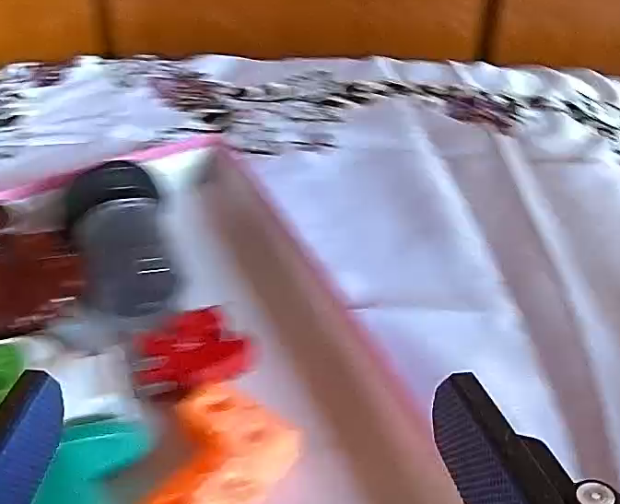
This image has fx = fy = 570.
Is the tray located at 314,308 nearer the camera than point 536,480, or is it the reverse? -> point 536,480
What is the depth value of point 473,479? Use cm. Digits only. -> 9.6
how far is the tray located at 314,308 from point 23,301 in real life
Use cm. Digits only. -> 12.6
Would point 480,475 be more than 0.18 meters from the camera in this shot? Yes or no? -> No.
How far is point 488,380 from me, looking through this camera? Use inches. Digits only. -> 9.5
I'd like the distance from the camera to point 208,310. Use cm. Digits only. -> 23.9
